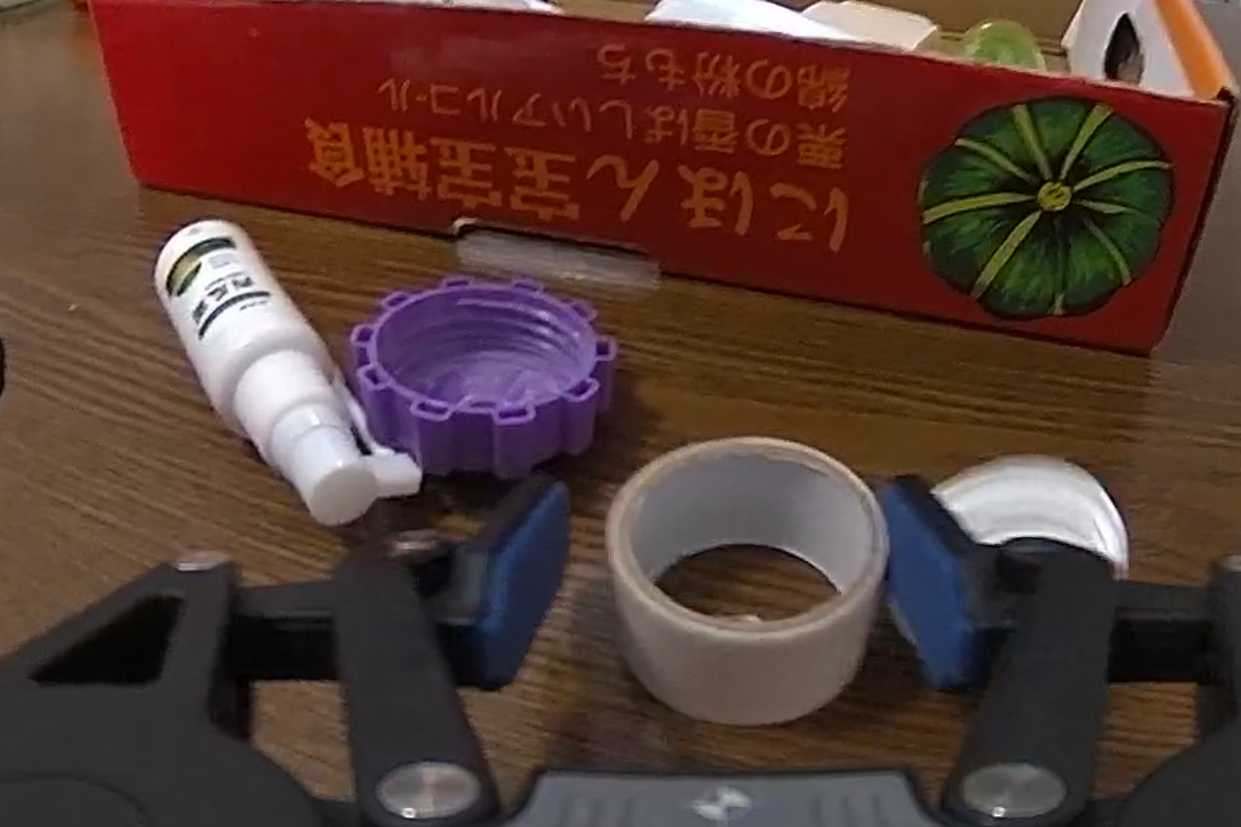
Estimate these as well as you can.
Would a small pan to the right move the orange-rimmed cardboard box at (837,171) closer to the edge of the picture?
No.
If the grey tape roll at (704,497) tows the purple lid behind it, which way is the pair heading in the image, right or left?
Right.
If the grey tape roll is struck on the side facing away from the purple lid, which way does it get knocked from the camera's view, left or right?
Left.
